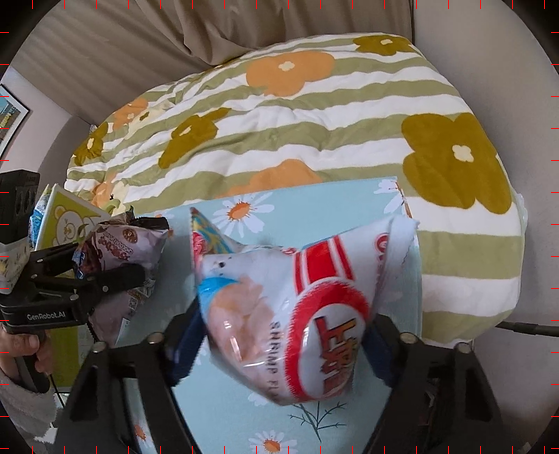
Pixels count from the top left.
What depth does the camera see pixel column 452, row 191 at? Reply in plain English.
About 283 mm from the camera.
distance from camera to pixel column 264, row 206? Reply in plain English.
Estimated at 190 mm.
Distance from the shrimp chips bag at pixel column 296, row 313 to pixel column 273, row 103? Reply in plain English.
About 571 mm, straight-line.
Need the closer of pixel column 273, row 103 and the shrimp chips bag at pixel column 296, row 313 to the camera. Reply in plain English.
The closer one is the shrimp chips bag at pixel column 296, row 313.
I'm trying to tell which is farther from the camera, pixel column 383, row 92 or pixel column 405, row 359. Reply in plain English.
The more distant is pixel column 383, row 92.
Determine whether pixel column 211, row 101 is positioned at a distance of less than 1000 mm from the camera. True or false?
True
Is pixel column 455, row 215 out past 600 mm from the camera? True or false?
False
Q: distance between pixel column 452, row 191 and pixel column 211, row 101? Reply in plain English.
Around 734 mm.
